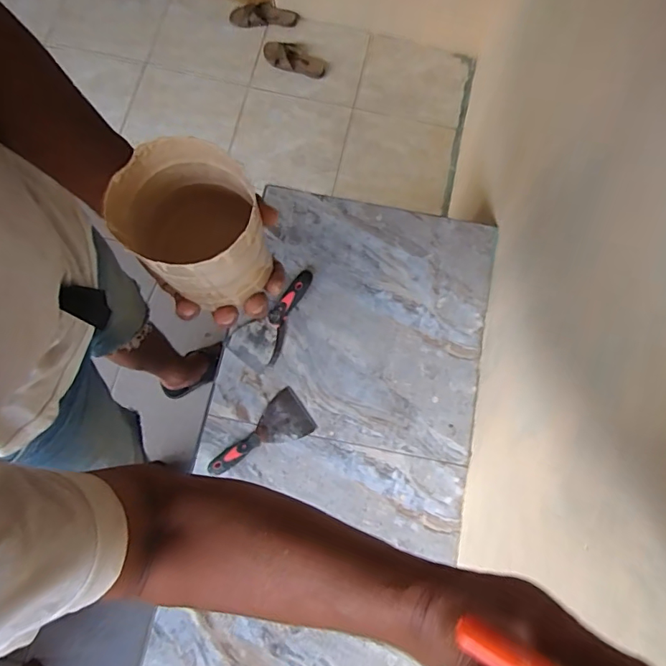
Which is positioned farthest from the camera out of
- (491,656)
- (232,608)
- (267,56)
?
(267,56)

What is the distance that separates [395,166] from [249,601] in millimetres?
1535

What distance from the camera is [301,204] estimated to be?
100.9 cm

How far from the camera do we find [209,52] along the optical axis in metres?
1.681

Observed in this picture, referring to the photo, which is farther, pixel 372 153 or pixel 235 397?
pixel 372 153

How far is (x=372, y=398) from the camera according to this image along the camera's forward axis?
0.918 metres

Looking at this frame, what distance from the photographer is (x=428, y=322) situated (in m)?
0.956

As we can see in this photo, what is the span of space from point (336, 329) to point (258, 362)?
0.160m

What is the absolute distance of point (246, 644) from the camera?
797mm

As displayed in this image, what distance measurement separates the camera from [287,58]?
167.1cm

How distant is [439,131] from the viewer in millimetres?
1645

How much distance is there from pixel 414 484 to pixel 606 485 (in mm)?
447

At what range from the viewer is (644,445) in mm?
428

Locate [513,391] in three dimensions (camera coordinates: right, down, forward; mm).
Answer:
(292, 95, 793)

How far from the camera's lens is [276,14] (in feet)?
5.456

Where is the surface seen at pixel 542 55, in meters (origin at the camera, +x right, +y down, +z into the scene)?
(0.674, -0.891, 1.575)

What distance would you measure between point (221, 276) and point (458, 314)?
2.350 ft

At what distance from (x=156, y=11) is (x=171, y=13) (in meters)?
0.061

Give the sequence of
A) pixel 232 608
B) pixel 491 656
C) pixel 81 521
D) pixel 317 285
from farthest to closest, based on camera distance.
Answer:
1. pixel 317 285
2. pixel 232 608
3. pixel 81 521
4. pixel 491 656

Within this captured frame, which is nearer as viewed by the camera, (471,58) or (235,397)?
(235,397)

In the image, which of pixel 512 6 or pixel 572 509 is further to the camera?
pixel 512 6

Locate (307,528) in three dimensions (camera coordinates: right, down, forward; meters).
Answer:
(-0.017, 0.133, 0.333)

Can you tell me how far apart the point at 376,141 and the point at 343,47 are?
35.5 cm
